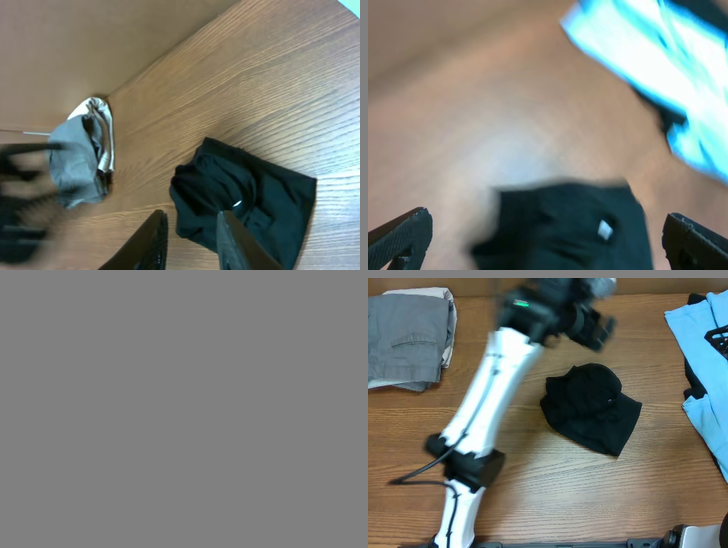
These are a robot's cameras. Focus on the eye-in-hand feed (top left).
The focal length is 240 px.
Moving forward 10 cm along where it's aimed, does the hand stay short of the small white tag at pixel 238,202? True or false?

True.

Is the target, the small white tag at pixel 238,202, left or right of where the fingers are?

right

